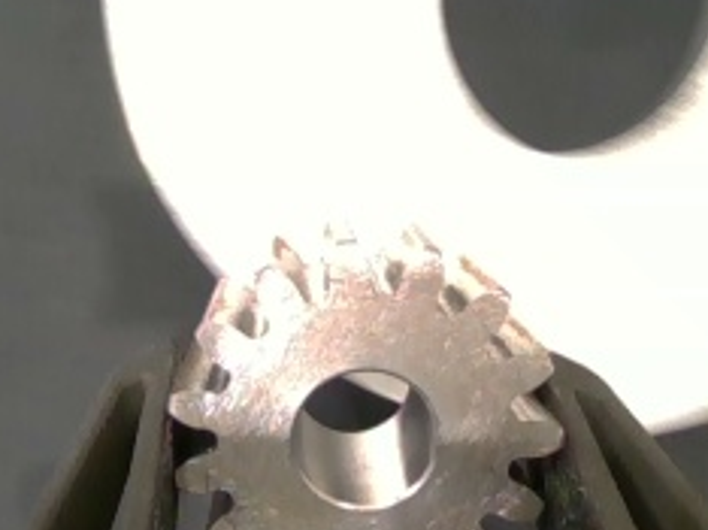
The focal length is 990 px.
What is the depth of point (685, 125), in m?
0.157
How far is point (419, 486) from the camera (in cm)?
10.8
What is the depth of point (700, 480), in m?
0.173
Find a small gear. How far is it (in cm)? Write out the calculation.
Location: (319, 328)
Opposite edges: (217, 439), (535, 399)
Size in the image = √((535 − 217)² + (439 − 399)²) = 321 px
Real size ≈ 3.5 cm
Distance = focal length × real size ÷ size in the image = 990 × 3.5 ÷ 321 = 10.8 cm
